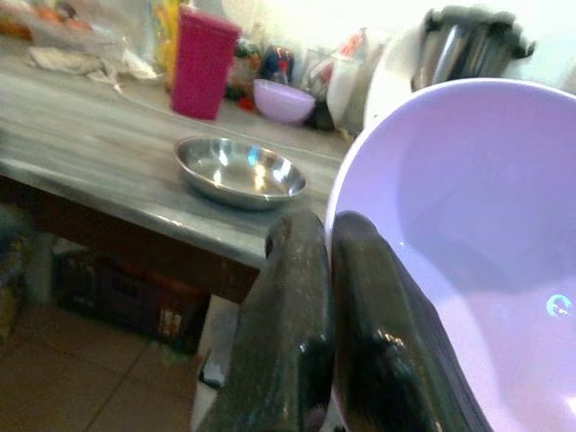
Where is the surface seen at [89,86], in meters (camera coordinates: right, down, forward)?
(-0.338, -0.208, 0.612)

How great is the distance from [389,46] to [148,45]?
0.57 metres

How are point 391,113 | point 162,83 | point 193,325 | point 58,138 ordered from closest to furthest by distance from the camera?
1. point 391,113
2. point 58,138
3. point 162,83
4. point 193,325

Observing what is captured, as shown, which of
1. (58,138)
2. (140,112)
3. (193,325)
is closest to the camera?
(58,138)

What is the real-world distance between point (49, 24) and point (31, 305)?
747 millimetres

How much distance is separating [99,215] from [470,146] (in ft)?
1.06

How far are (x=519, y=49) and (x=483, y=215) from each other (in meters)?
0.68

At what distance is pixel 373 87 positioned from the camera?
702 millimetres

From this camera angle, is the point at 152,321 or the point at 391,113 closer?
the point at 391,113

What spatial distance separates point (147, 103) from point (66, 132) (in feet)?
0.72

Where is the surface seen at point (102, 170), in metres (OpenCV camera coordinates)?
(-0.191, -0.040, 0.369)

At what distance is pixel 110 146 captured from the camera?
427 millimetres

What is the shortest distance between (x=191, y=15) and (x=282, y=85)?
30.9 cm

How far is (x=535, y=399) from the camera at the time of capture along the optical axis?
131mm

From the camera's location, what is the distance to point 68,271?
983 millimetres

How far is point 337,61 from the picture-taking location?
838 millimetres

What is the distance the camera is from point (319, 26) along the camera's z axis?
2.917ft

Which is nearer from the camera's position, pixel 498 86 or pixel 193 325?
pixel 498 86

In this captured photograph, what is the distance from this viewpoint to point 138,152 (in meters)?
0.43

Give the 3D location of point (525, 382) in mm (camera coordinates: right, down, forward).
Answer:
(87, 63, 134)

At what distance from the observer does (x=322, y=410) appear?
62 millimetres

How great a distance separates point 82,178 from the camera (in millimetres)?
342

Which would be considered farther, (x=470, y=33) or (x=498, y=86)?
(x=470, y=33)
